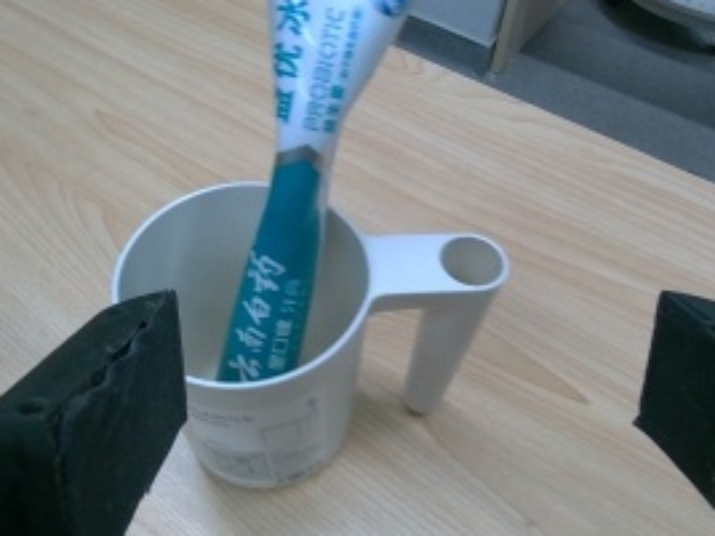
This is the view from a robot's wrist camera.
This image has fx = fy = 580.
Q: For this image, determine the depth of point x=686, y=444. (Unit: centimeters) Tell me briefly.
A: The distance between the lens and point x=686, y=444 is 8.3 cm.
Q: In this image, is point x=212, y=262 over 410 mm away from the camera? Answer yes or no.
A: No
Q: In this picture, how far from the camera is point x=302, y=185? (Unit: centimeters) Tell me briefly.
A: Point x=302, y=185 has a depth from the camera of 15.1 cm.
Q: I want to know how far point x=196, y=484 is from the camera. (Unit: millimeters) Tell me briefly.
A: The camera sees point x=196, y=484 at a depth of 227 mm.
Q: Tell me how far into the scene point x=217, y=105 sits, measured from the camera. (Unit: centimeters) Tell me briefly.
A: Along the camera's viewing axis, point x=217, y=105 is 37.6 cm out.
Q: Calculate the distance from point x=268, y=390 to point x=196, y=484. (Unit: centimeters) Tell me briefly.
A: A straight line from point x=268, y=390 to point x=196, y=484 would be 10.4 cm long.
